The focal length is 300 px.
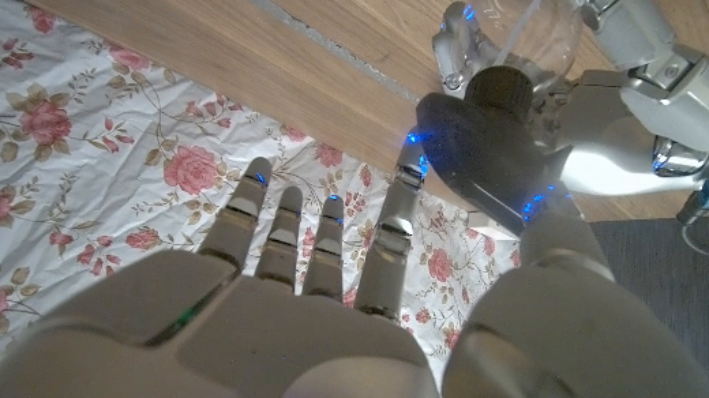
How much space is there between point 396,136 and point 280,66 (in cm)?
22.9

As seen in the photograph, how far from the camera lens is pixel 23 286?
413mm

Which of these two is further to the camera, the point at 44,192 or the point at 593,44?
the point at 44,192

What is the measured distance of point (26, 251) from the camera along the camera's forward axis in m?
0.421

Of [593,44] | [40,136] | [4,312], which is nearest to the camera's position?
[593,44]

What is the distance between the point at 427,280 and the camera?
0.707m

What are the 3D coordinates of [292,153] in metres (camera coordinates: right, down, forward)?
(-0.126, -0.083, 0.634)

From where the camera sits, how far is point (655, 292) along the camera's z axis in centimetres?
137.3

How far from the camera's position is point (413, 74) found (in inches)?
16.34

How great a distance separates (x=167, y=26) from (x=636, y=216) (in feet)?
3.047

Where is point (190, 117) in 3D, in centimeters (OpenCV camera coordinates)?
(-28.6, -12.8, 54.6)

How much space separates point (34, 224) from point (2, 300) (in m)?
0.099

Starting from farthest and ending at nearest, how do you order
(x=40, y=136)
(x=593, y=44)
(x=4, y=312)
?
1. (x=40, y=136)
2. (x=4, y=312)
3. (x=593, y=44)

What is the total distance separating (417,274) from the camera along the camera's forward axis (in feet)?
2.284

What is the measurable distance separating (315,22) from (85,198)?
413 millimetres

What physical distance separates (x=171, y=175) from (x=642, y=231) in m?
2.025

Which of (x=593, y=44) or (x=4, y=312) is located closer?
(x=593, y=44)

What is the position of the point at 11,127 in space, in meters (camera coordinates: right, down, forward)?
(-0.474, -0.089, 0.436)

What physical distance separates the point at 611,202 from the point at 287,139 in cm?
67.7

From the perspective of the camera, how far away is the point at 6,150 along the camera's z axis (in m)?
0.429

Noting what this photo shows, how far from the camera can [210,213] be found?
545 mm

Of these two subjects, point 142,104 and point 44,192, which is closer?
point 44,192

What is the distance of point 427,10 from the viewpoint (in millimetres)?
325
